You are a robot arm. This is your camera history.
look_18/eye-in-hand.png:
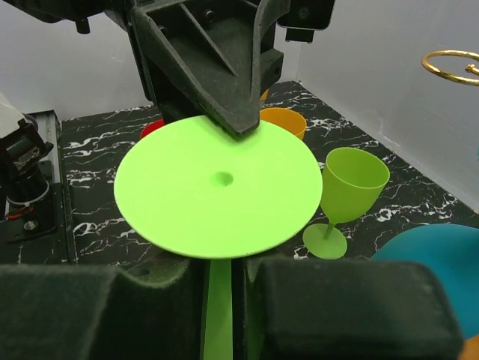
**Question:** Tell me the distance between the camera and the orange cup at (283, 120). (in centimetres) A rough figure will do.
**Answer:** That's 49 cm.

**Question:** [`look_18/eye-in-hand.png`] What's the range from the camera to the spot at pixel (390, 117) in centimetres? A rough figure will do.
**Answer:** About 73 cm from the camera.

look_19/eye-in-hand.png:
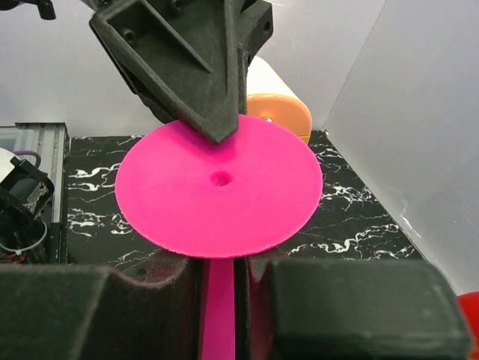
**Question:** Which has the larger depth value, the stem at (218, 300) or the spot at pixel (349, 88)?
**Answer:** It would be the spot at pixel (349, 88).

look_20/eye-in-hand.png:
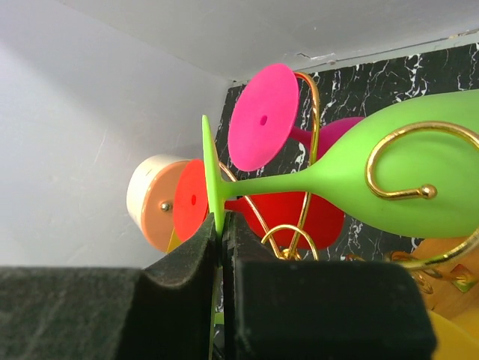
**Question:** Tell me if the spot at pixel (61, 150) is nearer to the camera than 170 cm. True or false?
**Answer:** true

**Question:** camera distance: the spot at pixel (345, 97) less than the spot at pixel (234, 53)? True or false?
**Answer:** true

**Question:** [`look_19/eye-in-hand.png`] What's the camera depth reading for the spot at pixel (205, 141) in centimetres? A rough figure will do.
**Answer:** Close to 12 cm.

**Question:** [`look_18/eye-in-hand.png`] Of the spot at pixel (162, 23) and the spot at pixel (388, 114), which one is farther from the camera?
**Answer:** That's the spot at pixel (388, 114).

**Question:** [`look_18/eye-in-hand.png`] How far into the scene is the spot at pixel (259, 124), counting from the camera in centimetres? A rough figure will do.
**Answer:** 13 cm or so.

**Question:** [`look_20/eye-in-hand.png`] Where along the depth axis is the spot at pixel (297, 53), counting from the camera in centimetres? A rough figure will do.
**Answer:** About 67 cm from the camera.

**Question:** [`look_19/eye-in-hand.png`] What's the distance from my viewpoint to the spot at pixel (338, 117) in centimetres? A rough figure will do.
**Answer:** Looks like 90 cm.

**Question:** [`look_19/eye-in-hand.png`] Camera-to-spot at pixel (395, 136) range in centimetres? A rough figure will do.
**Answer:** Maybe 74 cm.

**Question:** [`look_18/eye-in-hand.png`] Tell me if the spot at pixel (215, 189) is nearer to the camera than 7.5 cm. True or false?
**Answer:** false

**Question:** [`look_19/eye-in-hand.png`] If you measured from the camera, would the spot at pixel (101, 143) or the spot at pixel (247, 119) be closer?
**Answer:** Going with the spot at pixel (247, 119).

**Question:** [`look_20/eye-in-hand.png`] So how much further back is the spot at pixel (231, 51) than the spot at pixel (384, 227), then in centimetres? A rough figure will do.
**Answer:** The spot at pixel (231, 51) is farther by 60 cm.

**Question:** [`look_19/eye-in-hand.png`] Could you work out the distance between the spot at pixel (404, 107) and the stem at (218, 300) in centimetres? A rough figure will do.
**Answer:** Straight line: 76 cm.

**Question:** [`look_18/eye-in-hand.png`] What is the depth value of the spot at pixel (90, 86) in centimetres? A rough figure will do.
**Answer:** Estimated at 74 cm.

